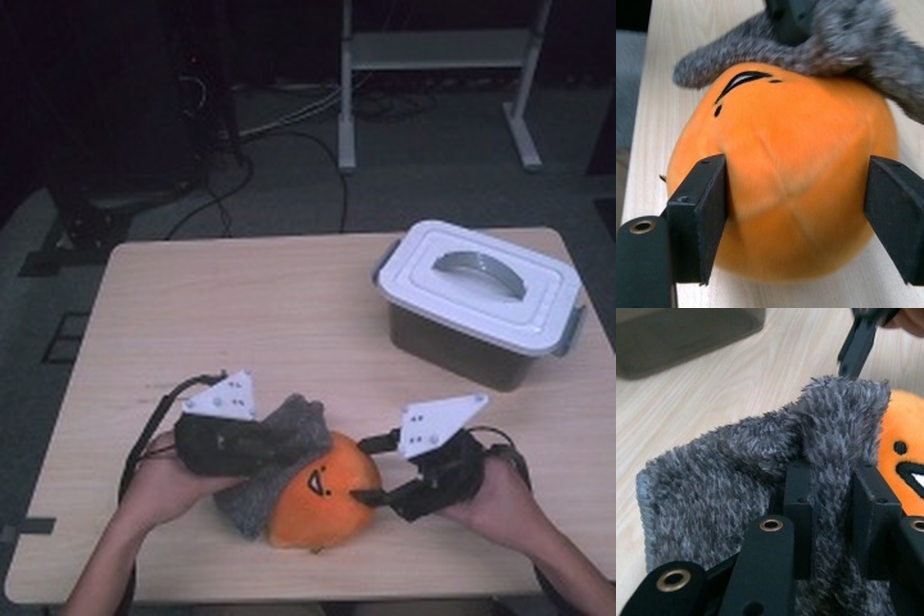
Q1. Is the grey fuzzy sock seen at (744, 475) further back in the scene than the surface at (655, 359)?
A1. No.

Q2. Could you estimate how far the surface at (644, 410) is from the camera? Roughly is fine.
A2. About 29 cm.

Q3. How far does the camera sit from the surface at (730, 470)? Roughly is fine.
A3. About 11 cm.

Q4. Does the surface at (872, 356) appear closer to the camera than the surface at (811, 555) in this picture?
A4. No.

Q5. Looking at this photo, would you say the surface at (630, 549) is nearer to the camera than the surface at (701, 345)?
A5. Yes.

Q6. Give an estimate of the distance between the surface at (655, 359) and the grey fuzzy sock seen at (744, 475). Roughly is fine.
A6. About 25 cm.

